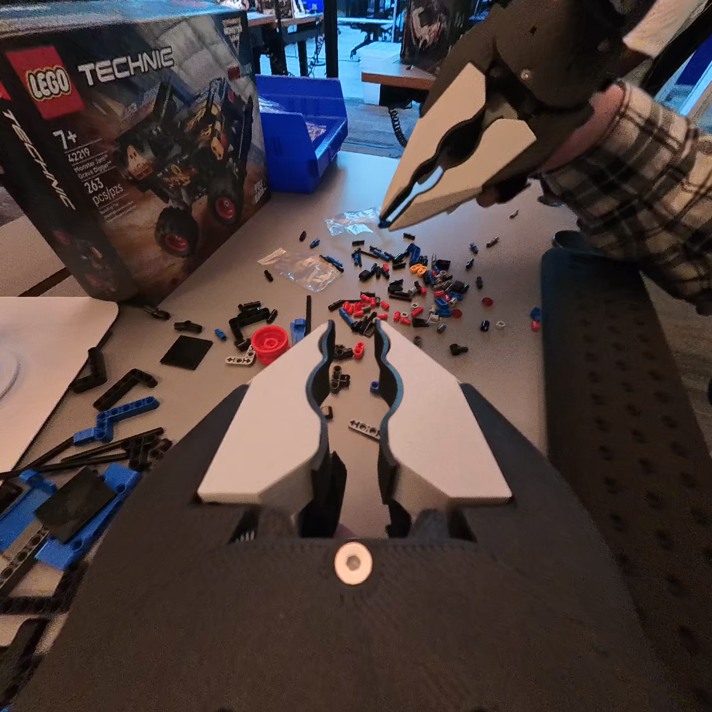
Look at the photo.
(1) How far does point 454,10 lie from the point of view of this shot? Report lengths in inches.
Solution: Approx. 42.9 in
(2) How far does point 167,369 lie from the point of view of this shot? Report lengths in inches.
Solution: Approx. 10.2 in
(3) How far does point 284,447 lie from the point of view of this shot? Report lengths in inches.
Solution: Approx. 2.9 in
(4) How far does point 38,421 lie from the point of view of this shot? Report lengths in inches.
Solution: Approx. 8.8 in
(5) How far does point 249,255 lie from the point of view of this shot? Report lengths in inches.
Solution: Approx. 14.3 in
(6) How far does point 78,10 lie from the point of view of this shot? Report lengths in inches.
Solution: Approx. 8.4 in
